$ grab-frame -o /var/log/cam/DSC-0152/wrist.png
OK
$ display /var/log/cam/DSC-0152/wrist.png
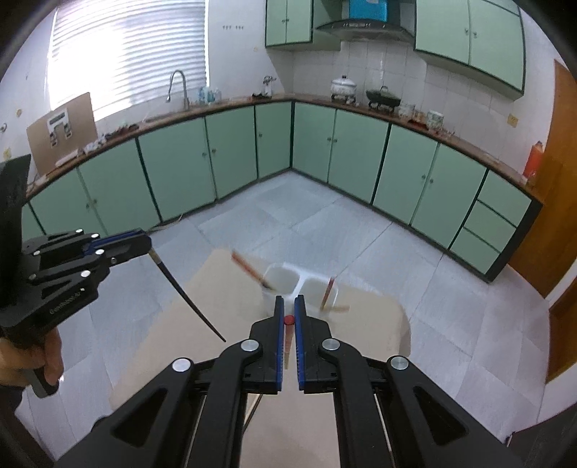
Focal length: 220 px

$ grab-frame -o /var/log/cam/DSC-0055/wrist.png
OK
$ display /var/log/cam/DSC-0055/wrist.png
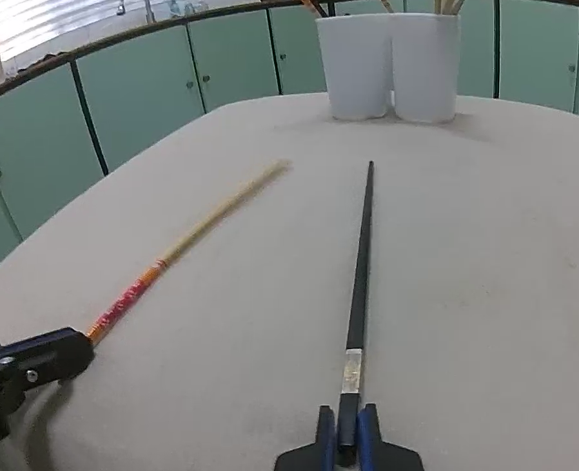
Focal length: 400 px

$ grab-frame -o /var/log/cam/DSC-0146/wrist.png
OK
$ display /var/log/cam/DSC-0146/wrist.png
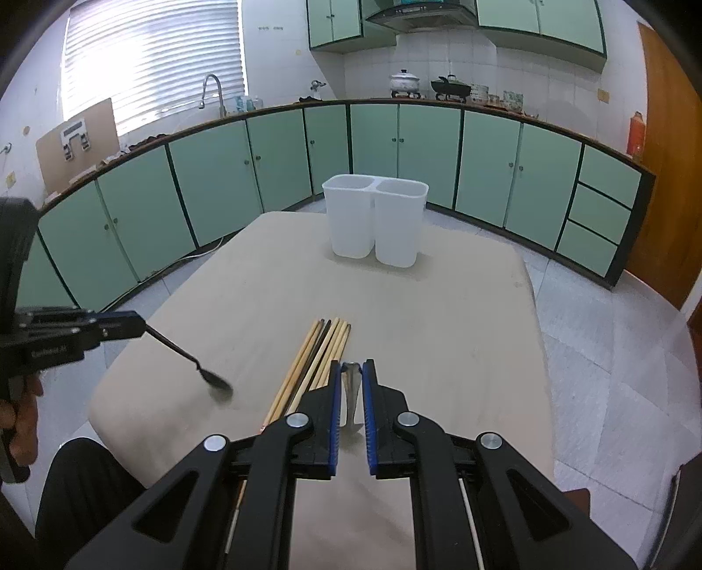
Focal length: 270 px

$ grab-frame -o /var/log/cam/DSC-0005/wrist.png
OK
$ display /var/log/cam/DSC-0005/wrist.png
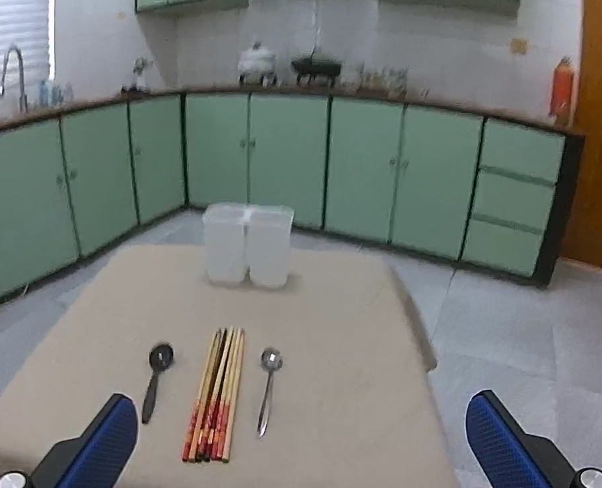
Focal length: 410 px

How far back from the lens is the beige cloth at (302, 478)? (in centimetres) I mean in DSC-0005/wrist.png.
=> About 36.3 cm.
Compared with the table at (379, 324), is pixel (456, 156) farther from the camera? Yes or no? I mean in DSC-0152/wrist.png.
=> Yes.
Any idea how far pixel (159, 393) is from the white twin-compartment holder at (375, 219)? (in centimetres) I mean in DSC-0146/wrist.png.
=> About 38.0 cm.
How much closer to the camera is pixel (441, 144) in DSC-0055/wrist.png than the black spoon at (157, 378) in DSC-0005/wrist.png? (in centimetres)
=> 14.3 cm.
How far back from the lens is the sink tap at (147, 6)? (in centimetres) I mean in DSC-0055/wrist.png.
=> About 174.2 cm.
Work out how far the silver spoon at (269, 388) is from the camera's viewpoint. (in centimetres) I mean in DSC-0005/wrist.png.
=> About 48.3 cm.
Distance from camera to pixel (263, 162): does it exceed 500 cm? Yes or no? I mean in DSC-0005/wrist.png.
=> No.
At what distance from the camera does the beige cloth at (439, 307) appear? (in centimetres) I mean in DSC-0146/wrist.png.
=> About 34.8 cm.
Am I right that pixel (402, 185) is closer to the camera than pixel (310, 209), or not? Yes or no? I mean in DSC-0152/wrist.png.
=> Yes.
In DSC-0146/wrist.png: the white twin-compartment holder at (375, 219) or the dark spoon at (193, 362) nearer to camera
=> The dark spoon.
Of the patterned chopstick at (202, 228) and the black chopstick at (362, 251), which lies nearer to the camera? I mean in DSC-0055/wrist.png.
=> The black chopstick.
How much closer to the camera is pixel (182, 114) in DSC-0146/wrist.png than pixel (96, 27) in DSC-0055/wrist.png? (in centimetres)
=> 38.0 cm.
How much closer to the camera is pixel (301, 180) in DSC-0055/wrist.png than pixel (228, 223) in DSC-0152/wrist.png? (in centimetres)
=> 129.1 cm.
